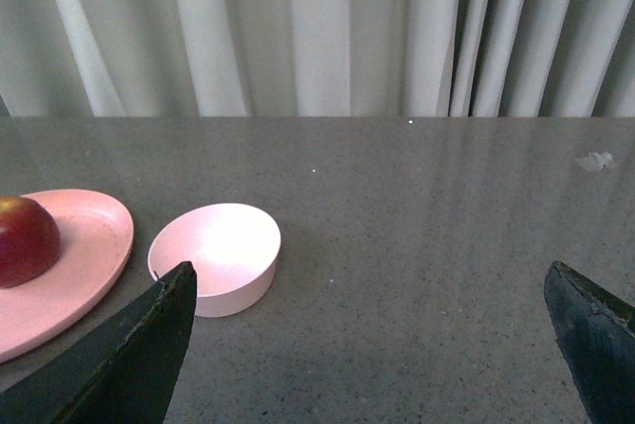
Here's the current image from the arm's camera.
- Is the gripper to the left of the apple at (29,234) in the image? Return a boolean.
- false
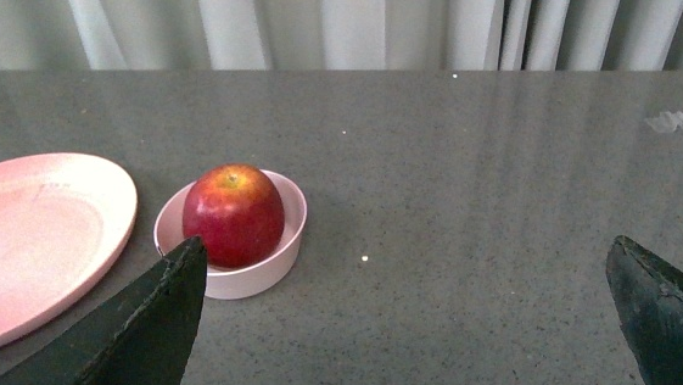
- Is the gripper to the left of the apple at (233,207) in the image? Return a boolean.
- false
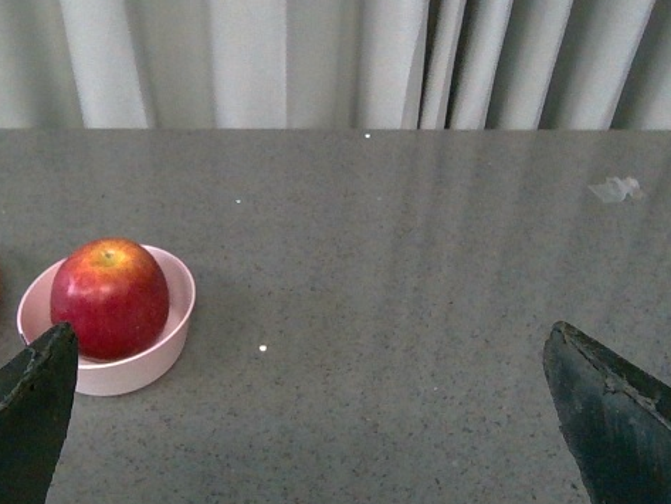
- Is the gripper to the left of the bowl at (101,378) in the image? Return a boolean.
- false
